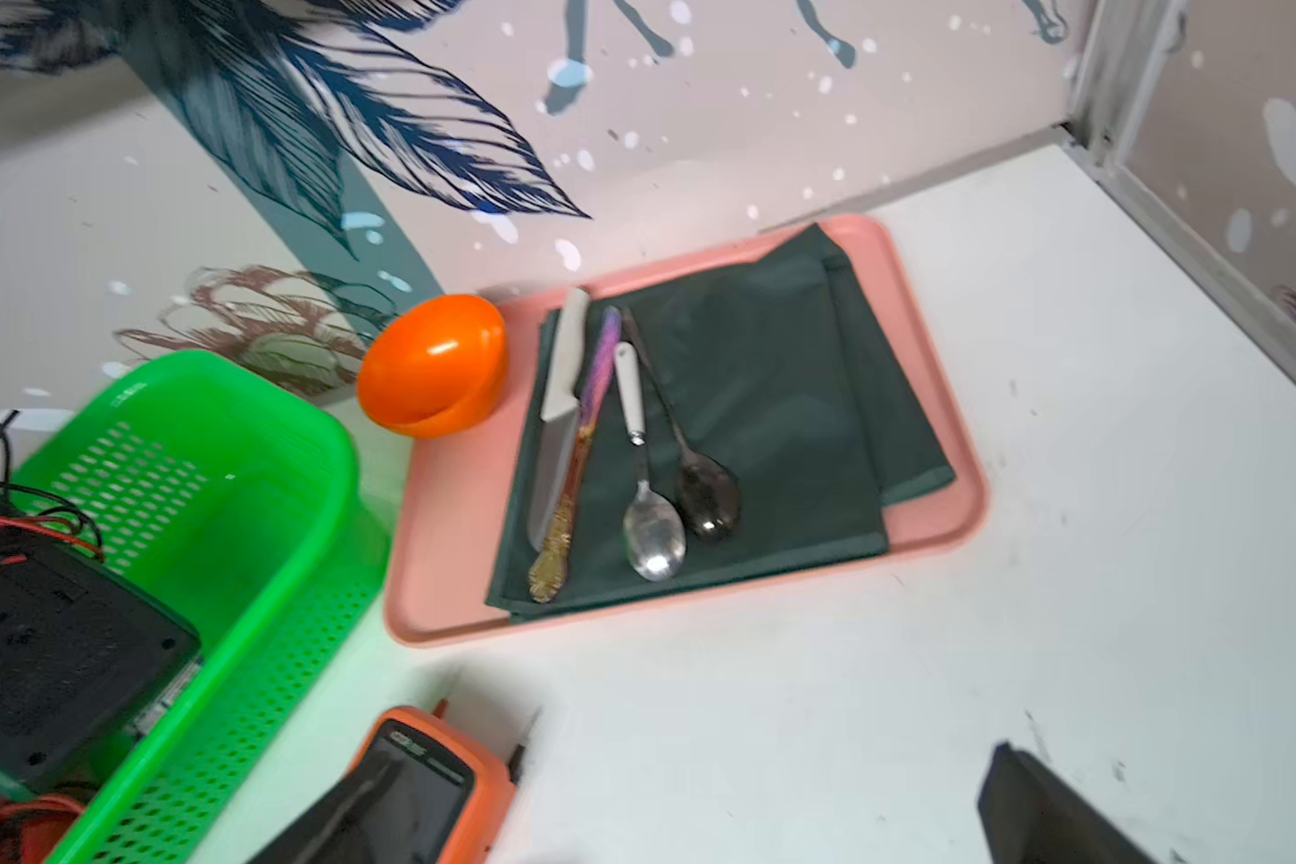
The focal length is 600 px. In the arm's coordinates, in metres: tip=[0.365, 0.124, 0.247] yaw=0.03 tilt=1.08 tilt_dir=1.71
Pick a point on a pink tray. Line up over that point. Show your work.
Pink tray: pixel (937, 502)
Where the gripper would land: (800, 848)
Gap right in the image ≈ 0.095 m
Gap up in the image ≈ 0.159 m
Image right, in the arm's axes = (cos(yaw), sin(yaw)) = (cos(0.03), sin(0.03)) = (1.000, 0.030)
Image up, in the arm's axes = (-sin(yaw), cos(yaw)) = (-0.030, 1.000)
Move = gap right · image right + gap up · image up = 0.095 · (1.000, 0.030) + 0.159 · (-0.030, 1.000) = (0.090, 0.162) m
Goal = tip + move = (0.365, 0.124) + (0.090, 0.162) = (0.455, 0.286) m
Distance to move = √(0.090² + 0.162²) = 0.185 m
Already lined up (within 0.02 m)? 0.185 ≥ 0.02, so no
